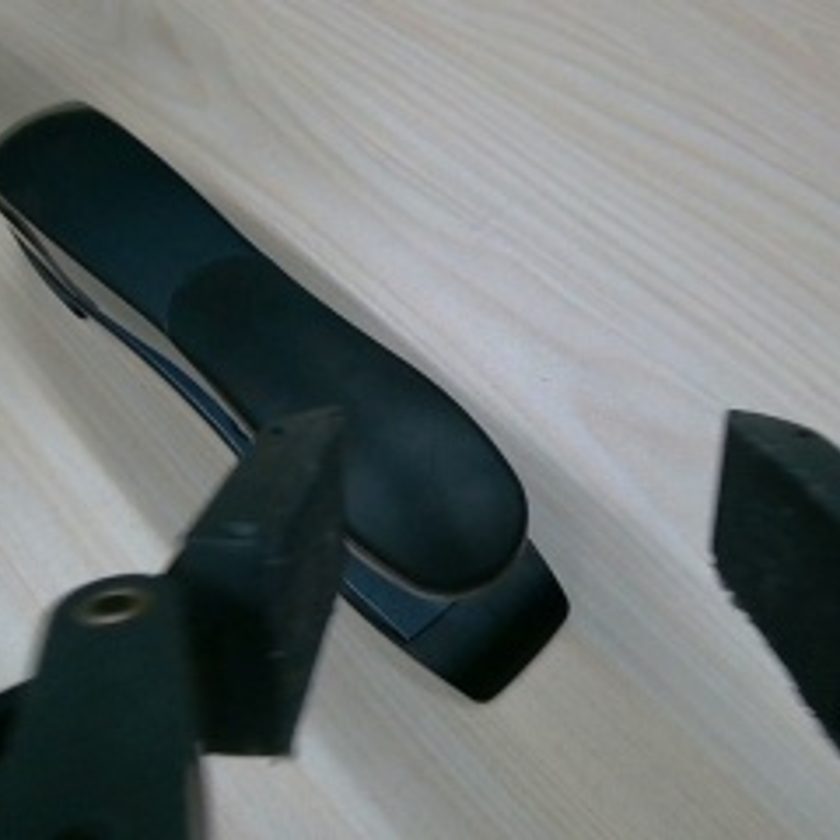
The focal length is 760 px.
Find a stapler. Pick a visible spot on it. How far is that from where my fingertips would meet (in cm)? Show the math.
Where the fingertips would meet: pixel (524, 463), depth ≈ 11.2 cm
Stapler: pixel (141, 260), depth ≈ 21.8 cm
Ahead = object depth - fingertip depth = 21.8 - 11.2 = 10.6 cm
Right of the fingertips ≈ -10.2 cm
Down from the fingertips ≈ -5.2 cm
Distance = sqrt(ahead^2 + right^2 + down^2) = sqrt(10.6^2 + (-10.2)^2 + (-5.2)^2) = 15.6 cm
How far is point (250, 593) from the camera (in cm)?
7.0
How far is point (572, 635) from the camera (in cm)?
21.9
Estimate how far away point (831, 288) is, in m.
0.26
